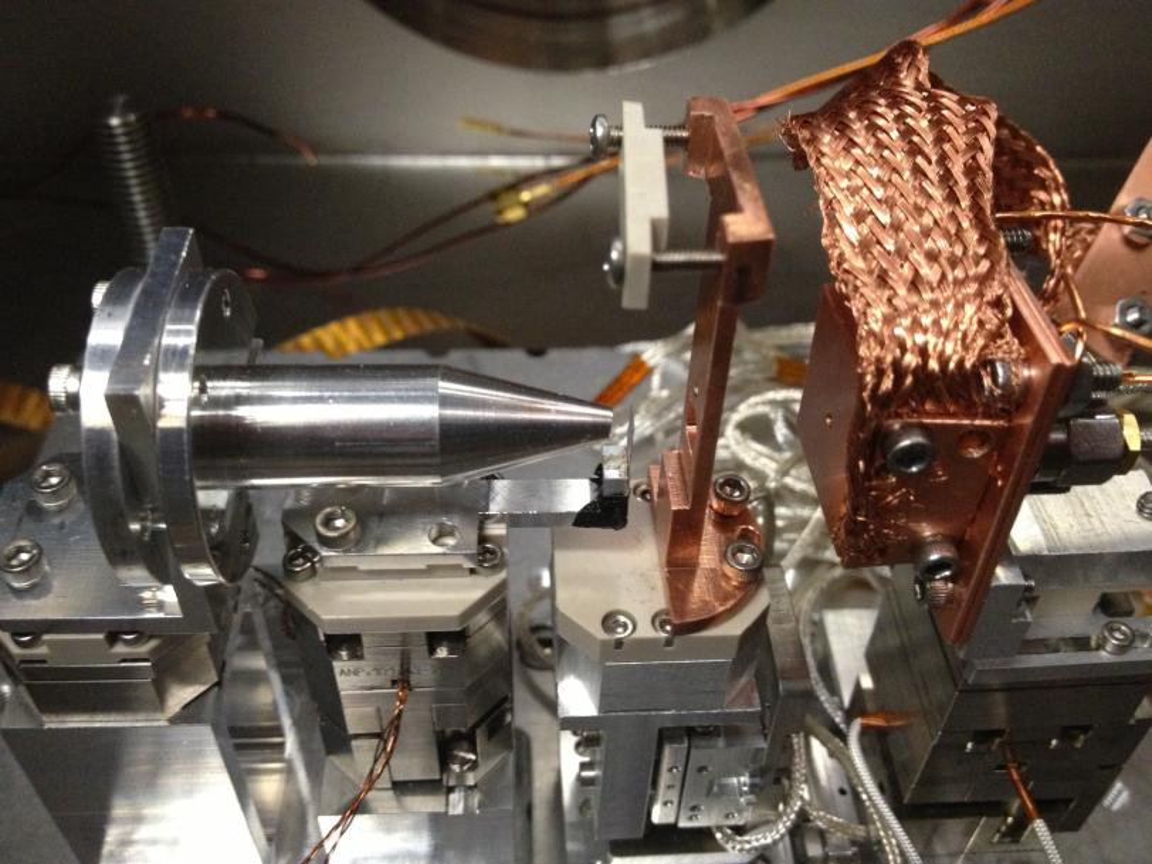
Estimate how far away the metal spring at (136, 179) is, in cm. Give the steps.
Opposite edges: (109, 101), (151, 256)
True span ≈ 3.0 cm
Span in the image = √((151 − 109)² + (256 − 101)²) = 161 px
Focal length ≈ 970 px
Distance = focal length × true span ÷ span in the image = 970 × 3.0 ÷ 161 = 18.1 cm
